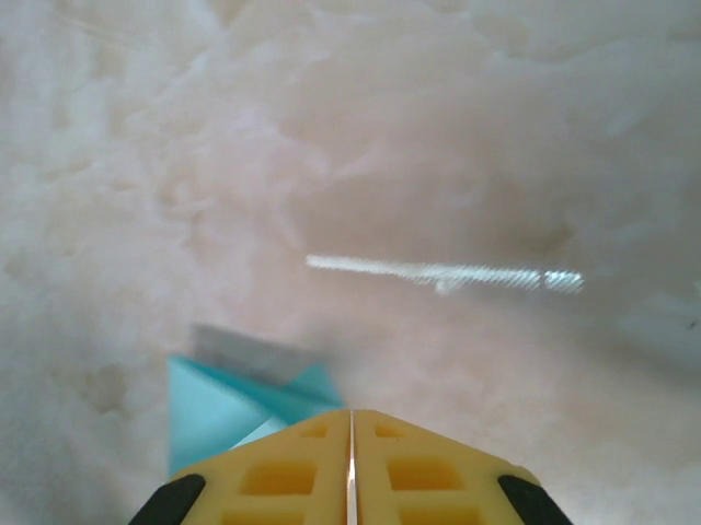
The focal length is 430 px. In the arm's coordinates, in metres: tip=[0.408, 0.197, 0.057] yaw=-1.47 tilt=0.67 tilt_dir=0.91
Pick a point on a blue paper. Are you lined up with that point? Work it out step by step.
Blue paper: pixel (222, 410)
Where the gripper would land if it went straight down: (425, 381)
Gap right in the picture ≈ -0.083 m
Gap up in the picture ≈ -0.022 m
Picture right, in the arm's axes = (cos(yaw), sin(yaw)) = (cos(-1.47), sin(-1.47)) = (0.101, -0.995)
Picture up, in the arm's axes = (-sin(yaw), cos(yaw)) = (0.995, 0.101)
Move = gap right * picture right + gap up * picture up = -0.083 * (0.101, -0.995) + (-0.022) * (0.995, 0.101) = (-0.030, 0.080) m
Target = tip + move = (0.408, 0.197) + (-0.030, 0.080) = (0.378, 0.277) m
Distance to move = sqrt((-0.030)^2 + 0.080^2) = 0.085 m
Lined up (within 0.02 m)? 0.085 >= 0.02, so no
